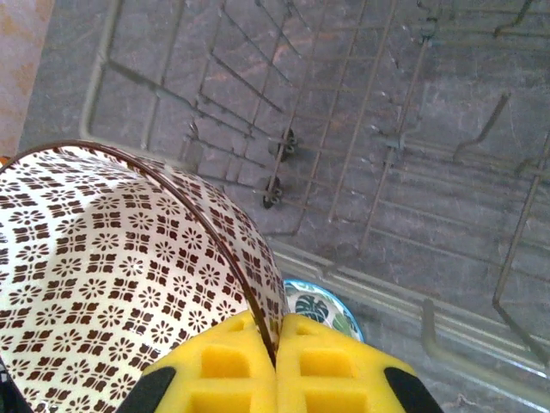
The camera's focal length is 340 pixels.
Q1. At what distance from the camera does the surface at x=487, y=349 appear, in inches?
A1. 6 inches

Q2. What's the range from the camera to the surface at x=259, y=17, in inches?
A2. 16 inches

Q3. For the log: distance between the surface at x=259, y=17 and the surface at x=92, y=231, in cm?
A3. 36 centimetres

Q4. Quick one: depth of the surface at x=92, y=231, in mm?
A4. 132 millimetres

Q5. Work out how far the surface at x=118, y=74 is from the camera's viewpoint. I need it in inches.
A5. 19 inches

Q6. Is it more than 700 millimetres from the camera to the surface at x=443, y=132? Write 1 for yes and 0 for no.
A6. 0

